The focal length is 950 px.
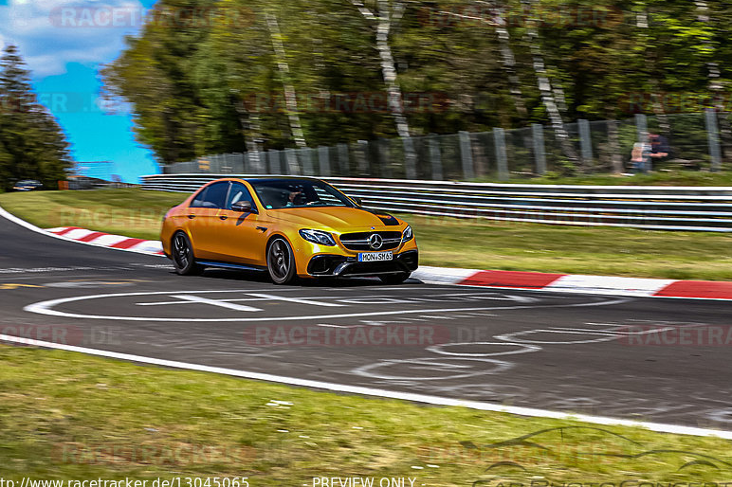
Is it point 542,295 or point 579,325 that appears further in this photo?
point 542,295

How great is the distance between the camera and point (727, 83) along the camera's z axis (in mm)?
28755

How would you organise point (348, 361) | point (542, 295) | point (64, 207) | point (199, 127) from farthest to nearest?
1. point (199, 127)
2. point (64, 207)
3. point (542, 295)
4. point (348, 361)

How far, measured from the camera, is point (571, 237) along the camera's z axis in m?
19.0

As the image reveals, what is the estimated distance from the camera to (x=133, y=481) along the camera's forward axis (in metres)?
3.72

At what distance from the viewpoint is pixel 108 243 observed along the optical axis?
2080 cm

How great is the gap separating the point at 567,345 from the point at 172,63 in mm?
54609

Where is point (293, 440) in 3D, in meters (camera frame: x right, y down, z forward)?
(-0.34, 0.92, 4.45)

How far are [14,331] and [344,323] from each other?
2.89 metres

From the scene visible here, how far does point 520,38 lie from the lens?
104 ft

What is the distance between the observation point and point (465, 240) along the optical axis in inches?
769

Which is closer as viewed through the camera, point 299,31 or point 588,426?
point 588,426

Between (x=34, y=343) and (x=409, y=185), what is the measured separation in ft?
62.6

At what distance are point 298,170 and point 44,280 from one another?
21.7 metres

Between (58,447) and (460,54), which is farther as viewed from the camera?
(460,54)

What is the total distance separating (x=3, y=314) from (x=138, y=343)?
2390 mm

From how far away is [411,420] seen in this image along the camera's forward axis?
4.87 metres

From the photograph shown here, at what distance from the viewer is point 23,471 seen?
3.78 meters

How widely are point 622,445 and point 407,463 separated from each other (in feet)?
3.48

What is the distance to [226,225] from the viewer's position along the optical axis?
1357 centimetres

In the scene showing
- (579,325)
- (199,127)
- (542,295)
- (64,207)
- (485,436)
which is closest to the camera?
(485,436)

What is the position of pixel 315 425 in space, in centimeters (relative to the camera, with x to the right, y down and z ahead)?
(-25, 91, 472)

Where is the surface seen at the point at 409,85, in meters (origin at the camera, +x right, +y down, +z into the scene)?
(1.50, -5.48, 32.86)
